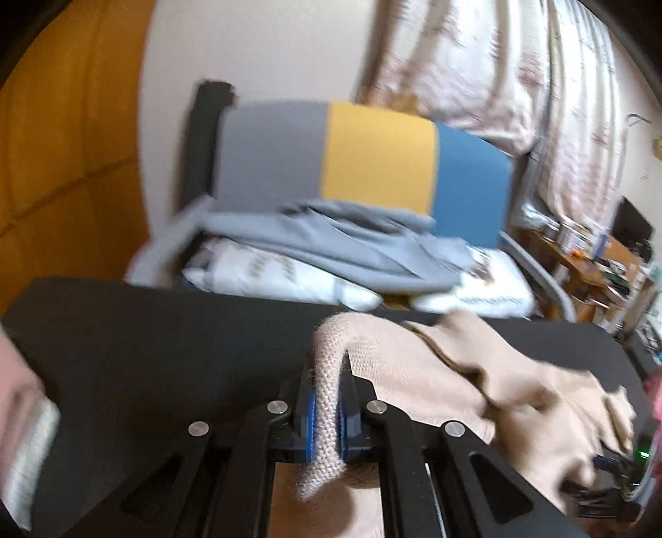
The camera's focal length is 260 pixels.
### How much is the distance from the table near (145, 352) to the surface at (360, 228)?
Roughly 607 mm

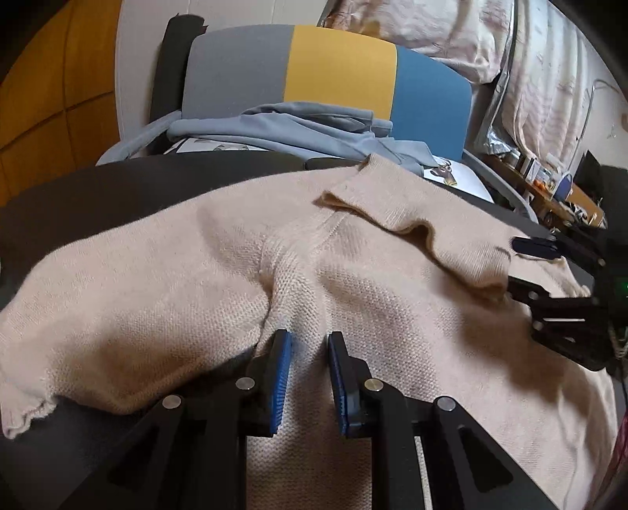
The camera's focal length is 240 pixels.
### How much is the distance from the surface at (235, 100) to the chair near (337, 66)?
Roughly 362 mm

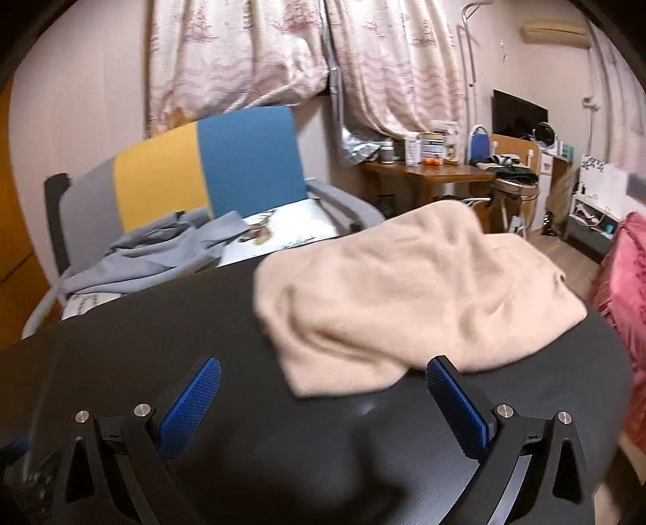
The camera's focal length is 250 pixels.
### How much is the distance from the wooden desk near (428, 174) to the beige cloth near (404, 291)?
Roughly 814 mm

